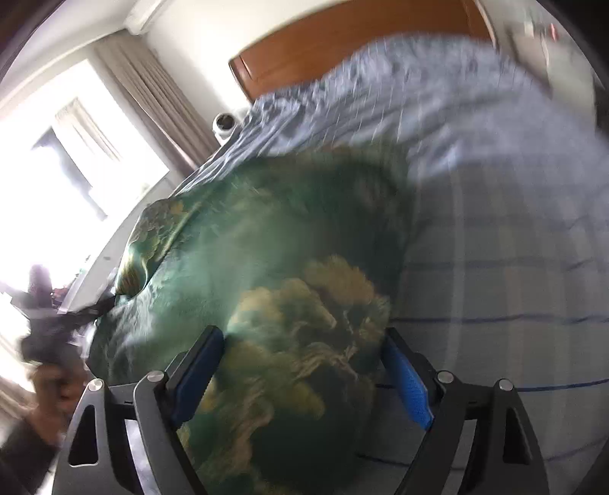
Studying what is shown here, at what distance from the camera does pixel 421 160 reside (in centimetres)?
25.6

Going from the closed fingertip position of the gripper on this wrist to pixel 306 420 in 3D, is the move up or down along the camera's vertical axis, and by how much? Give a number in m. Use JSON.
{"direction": "down", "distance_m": 0.028}

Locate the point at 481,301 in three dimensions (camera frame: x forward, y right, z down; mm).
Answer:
(112, 113, 25)

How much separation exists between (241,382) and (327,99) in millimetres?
1155

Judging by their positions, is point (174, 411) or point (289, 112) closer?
point (174, 411)

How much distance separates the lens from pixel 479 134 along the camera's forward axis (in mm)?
240

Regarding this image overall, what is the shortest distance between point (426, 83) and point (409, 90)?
0.108 meters

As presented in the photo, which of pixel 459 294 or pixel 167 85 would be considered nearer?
pixel 459 294

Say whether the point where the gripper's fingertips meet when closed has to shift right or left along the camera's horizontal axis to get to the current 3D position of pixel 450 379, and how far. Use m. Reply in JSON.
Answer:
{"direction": "right", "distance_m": 0.053}

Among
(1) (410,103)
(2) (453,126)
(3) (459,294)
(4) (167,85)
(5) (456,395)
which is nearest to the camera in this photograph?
(5) (456,395)

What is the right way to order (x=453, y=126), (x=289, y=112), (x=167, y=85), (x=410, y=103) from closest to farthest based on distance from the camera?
(x=453, y=126)
(x=410, y=103)
(x=289, y=112)
(x=167, y=85)

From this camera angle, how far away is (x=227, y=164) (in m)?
0.791

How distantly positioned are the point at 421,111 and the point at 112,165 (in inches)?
113.16

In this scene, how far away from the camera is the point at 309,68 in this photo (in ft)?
3.785

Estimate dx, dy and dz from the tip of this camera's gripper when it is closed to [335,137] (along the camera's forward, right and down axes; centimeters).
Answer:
(34.5, 7.8, -32.1)

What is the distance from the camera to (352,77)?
86.3 centimetres

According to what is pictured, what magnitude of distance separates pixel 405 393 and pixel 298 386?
0.143 ft

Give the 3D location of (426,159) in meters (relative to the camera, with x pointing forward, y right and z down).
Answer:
(0.254, 0.166, -0.136)

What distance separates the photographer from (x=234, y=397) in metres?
0.082

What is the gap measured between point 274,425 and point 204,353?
42 millimetres

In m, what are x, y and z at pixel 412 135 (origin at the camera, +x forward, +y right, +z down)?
(0.323, 0.191, -0.217)

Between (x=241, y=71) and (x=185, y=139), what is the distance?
1.069 metres

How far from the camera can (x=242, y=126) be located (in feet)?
3.962

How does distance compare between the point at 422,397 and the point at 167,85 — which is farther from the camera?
the point at 167,85

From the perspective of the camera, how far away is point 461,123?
0.284 m

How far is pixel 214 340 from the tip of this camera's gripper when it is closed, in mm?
52

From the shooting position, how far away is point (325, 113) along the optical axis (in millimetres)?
711
